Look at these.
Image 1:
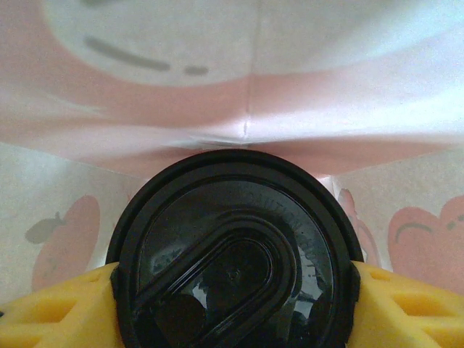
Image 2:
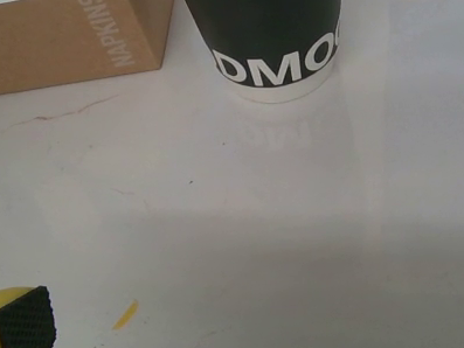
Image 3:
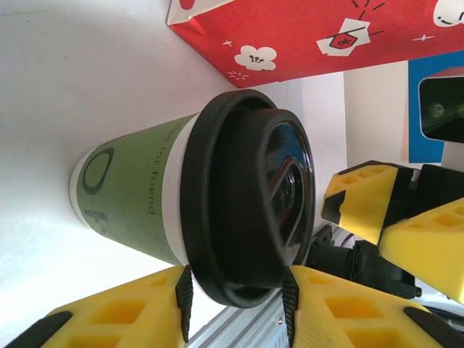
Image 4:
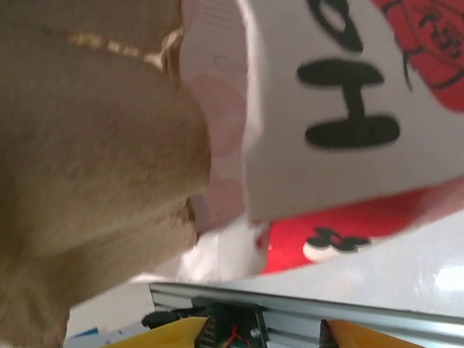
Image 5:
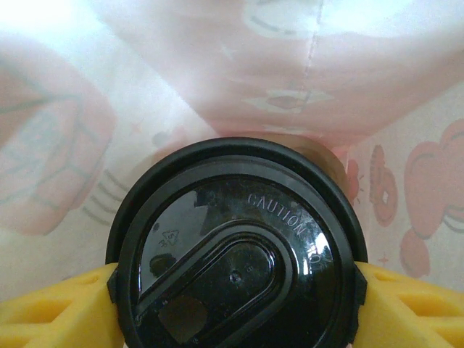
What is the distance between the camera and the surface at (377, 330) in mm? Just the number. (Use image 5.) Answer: 70
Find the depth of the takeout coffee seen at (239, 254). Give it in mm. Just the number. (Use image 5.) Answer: 89
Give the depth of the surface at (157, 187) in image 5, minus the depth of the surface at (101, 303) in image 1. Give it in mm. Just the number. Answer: 29
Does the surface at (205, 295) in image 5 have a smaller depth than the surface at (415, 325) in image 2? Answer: Yes
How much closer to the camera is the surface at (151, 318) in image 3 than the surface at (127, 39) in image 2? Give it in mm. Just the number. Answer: 188
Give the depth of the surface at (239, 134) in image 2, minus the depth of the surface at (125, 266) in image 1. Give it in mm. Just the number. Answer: 139
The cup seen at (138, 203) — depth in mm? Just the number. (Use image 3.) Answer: 109
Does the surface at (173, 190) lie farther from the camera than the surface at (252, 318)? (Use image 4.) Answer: No
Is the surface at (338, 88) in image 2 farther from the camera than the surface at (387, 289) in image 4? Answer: No
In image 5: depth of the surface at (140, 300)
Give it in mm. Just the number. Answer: 84
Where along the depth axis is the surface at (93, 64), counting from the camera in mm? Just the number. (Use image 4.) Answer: 82
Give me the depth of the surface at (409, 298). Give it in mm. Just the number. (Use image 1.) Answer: 70
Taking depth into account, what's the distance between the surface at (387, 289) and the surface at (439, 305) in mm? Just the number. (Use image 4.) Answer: 50
